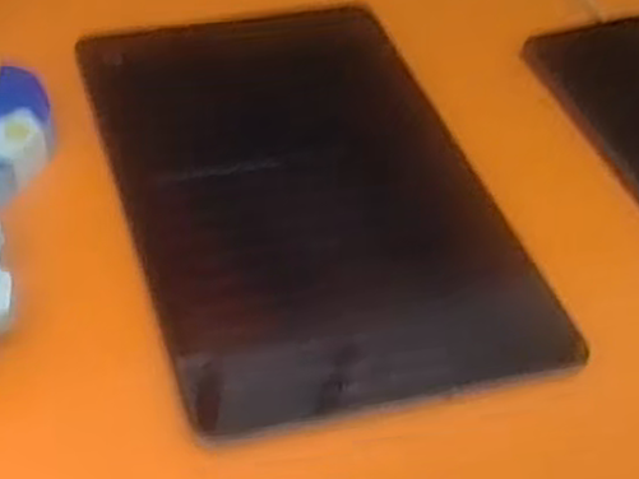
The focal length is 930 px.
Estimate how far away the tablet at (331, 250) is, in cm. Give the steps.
Edge pixels: (263, 16), (385, 408)
Actual size ≈ 18.9 cm
Size in pixels = √((385 - 263)² + (408 - 16)²) = 411 px
Distance from the camera = focal length × actual size / size in pixels = 930 × 18.9 / 411 = 42.8 cm
